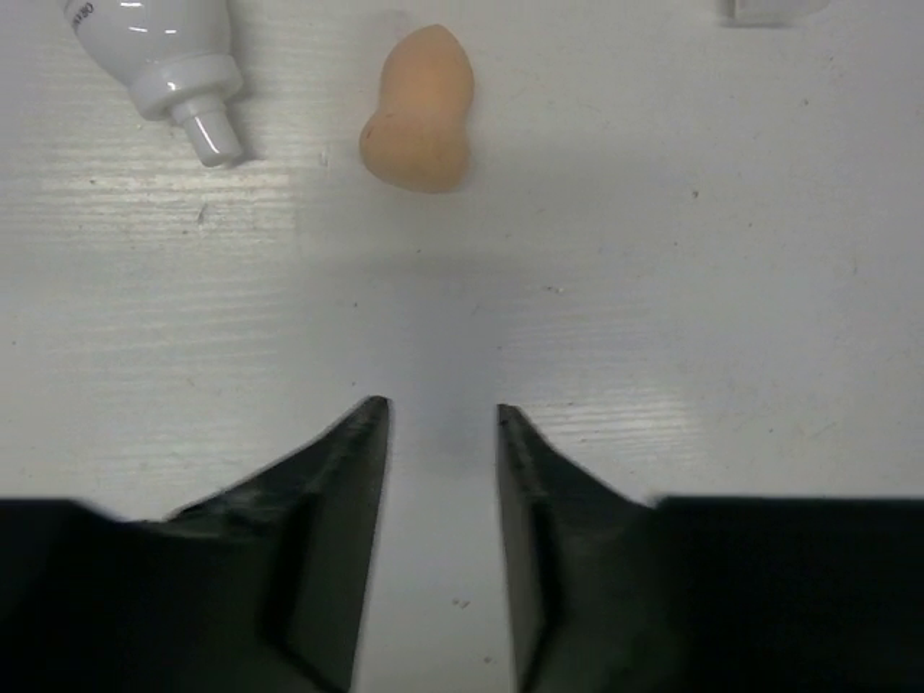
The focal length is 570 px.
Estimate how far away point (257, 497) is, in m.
0.08
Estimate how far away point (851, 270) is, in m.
0.28
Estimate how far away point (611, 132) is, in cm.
23.5
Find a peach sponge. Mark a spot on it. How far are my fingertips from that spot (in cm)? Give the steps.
Where the fingertips would meet: pixel (439, 415), depth ~ 14.9 cm
Peach sponge: pixel (419, 109), depth ~ 18.6 cm
Forward = object depth - fingertip depth = 18.6 - 14.9 = 3.7 cm
Right of the fingertips ~ -0.8 cm
Down from the fingertips ~ -9.7 cm
Distance = sqrt(forward**2 + right**2 + down**2) = sqrt(3.7**2 + (-0.8)**2 + (-9.7)**2) = 10.4 cm
